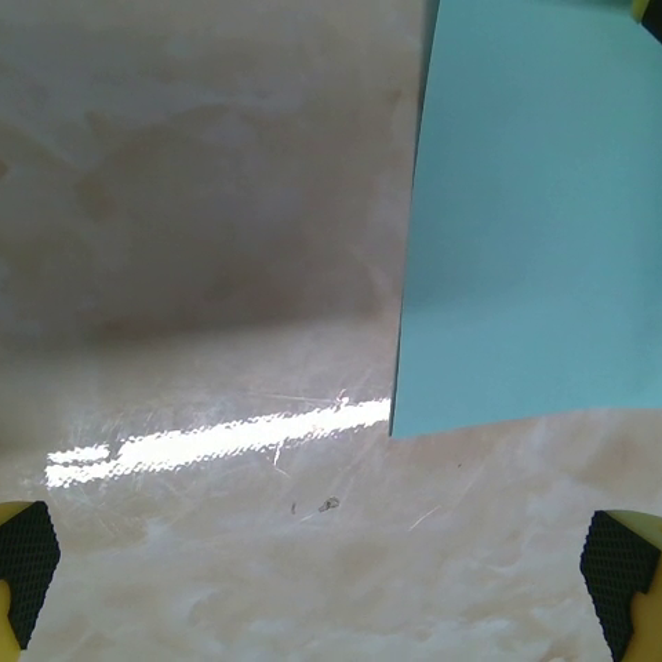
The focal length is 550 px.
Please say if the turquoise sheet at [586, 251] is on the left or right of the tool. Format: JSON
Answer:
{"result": "right"}
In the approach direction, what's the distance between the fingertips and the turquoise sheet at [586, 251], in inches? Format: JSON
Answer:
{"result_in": 3}
